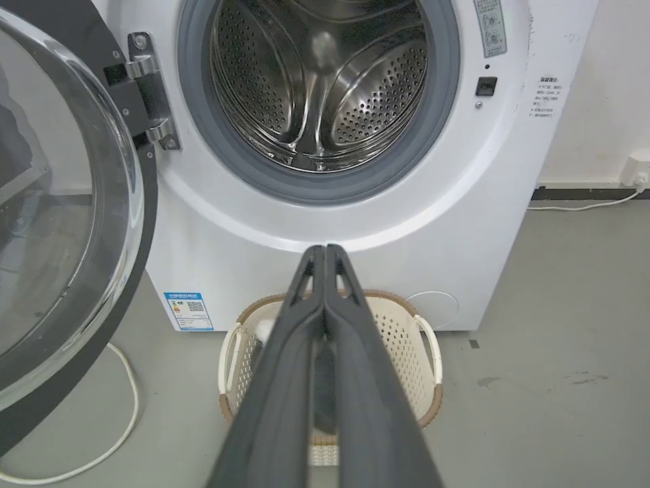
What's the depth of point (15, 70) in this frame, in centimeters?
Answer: It's about 24.1 cm away.
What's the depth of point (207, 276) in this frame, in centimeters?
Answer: It's about 57.0 cm away.
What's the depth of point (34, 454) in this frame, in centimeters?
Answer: It's about 53.0 cm away.
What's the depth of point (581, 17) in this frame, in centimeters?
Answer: It's about 32.5 cm away.
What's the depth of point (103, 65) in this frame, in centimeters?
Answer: It's about 32.4 cm away.
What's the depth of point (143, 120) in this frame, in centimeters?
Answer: It's about 38.7 cm away.
